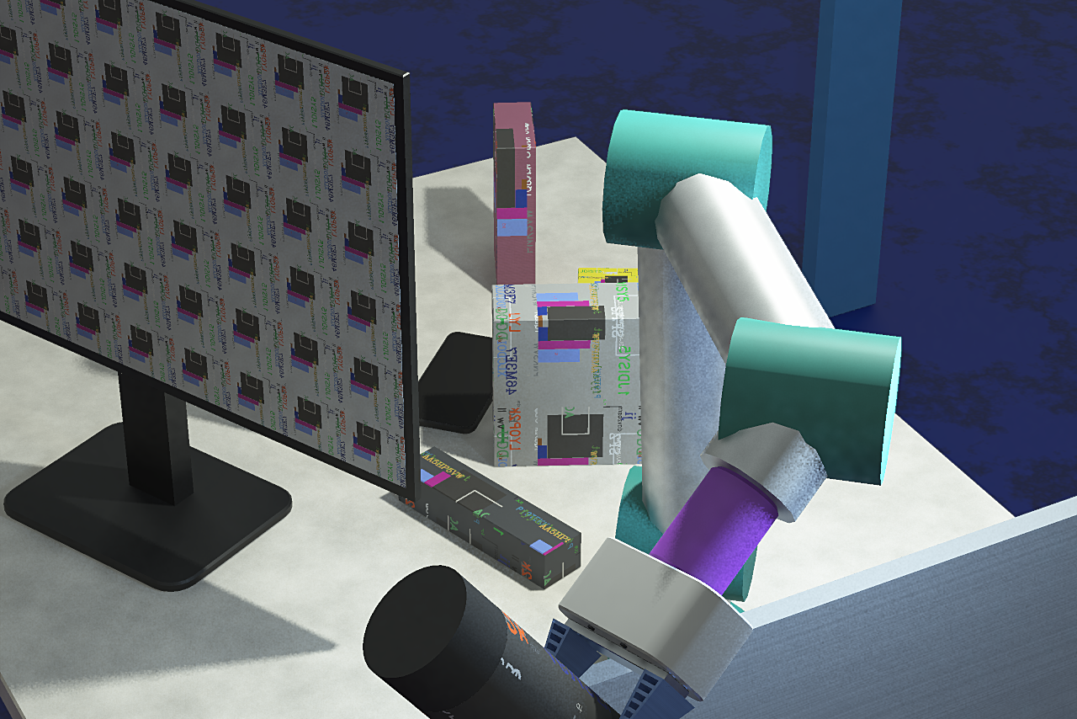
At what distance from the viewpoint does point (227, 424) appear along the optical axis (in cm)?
240.5

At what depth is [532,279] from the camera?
8.483 feet

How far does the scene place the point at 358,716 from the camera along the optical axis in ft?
6.763

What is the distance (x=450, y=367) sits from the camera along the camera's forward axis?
2.473m

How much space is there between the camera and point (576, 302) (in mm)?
2288

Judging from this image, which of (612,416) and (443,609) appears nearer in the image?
(443,609)

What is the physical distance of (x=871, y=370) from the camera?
158.5 centimetres

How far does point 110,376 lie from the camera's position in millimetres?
2472

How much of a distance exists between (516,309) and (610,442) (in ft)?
0.523

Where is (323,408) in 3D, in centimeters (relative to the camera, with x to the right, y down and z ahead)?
(-17.4, 4.0, 208.0)

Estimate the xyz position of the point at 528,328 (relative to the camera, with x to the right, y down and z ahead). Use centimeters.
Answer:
(-0.9, -2.7, 226.8)

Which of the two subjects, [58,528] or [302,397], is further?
[58,528]

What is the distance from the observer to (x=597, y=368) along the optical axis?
229.4 centimetres

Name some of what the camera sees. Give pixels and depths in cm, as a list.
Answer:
- box (514,194): 253.1 cm
- phone (457,384): 244.9 cm

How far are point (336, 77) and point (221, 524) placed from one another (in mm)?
521

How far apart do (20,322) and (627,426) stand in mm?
551

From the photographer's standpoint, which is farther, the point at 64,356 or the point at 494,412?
the point at 64,356

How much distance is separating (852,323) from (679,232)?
2462 mm
